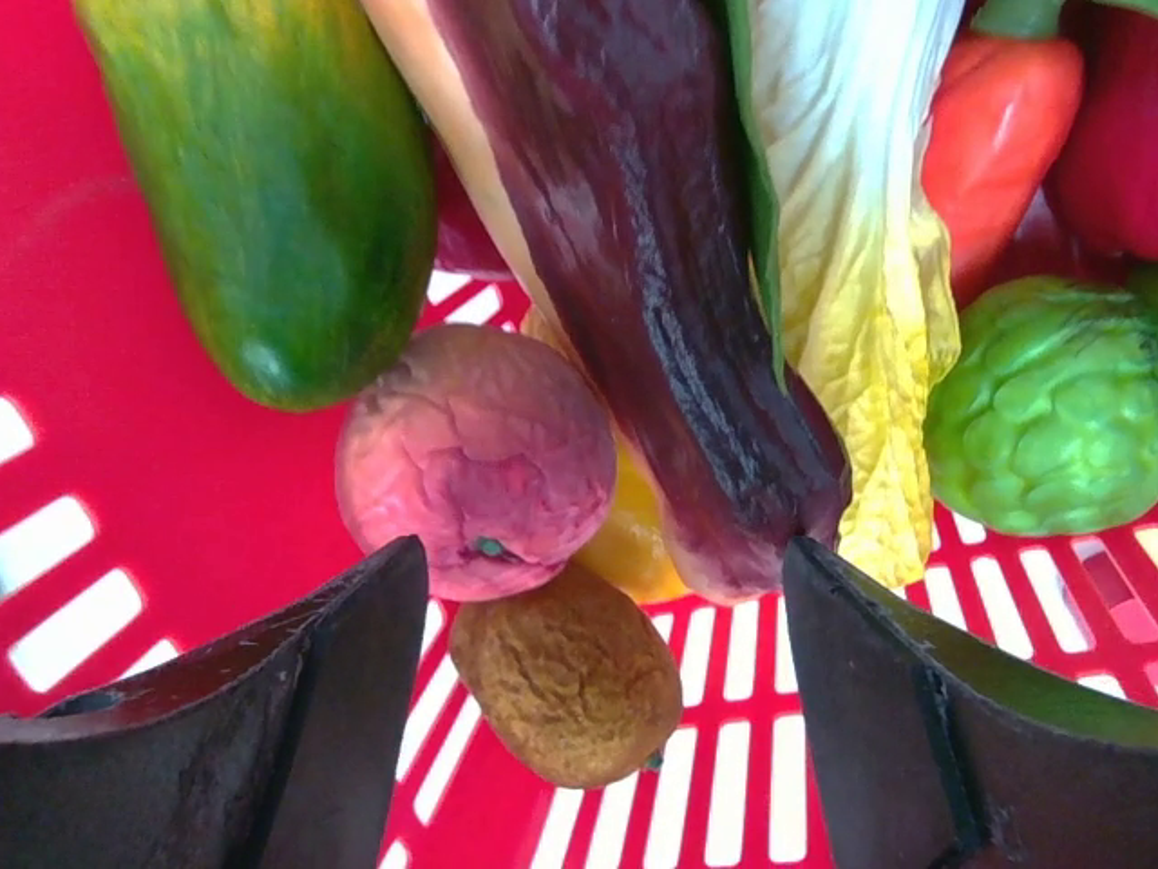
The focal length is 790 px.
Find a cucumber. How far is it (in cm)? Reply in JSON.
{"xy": [274, 181], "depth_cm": 13.5}
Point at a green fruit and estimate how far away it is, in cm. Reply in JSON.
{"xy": [1061, 401], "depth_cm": 19.4}
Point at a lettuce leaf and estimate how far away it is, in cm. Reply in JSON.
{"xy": [845, 272], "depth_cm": 18.5}
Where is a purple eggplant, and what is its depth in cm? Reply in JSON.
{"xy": [654, 272], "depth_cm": 12.0}
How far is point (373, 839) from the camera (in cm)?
11.4
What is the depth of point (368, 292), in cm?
14.7
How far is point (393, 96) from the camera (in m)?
0.147
